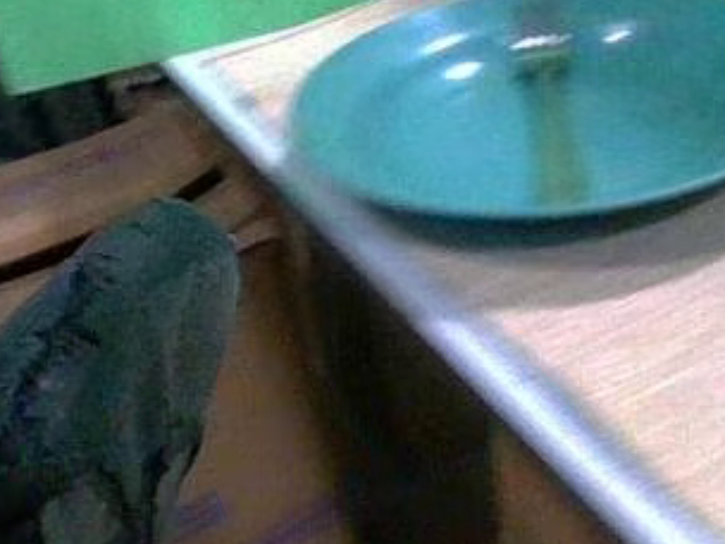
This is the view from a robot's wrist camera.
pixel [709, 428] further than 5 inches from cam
Yes.
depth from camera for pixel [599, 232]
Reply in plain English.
Looks like 12.8 inches.
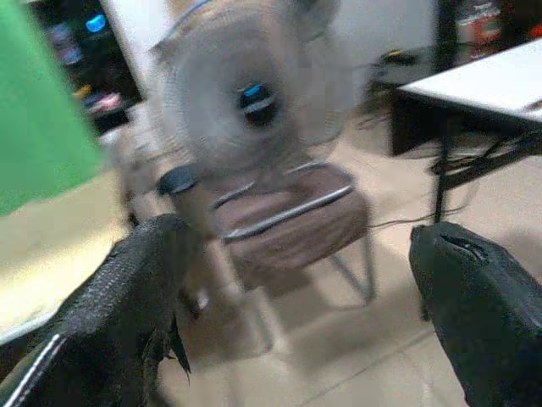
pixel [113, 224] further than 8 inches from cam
Yes.
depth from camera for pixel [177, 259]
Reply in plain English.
Looks like 3.5 inches.
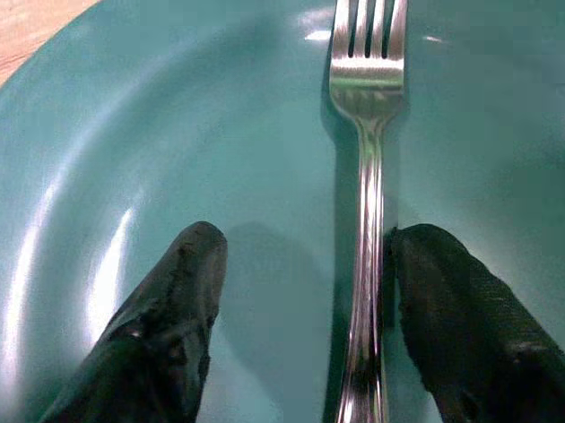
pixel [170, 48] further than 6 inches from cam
No.
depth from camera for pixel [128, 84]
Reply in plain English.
Looks like 4.1 inches.
